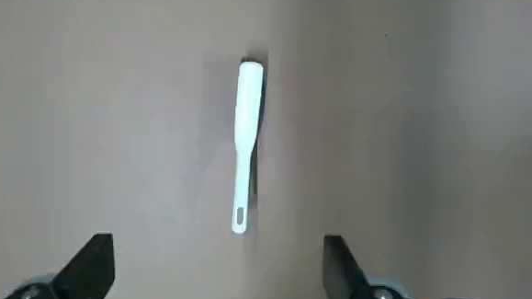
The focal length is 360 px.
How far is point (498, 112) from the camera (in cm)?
63.2
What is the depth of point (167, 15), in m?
0.602
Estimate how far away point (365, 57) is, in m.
0.616
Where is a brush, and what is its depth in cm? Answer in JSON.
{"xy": [247, 138], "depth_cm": 58.1}
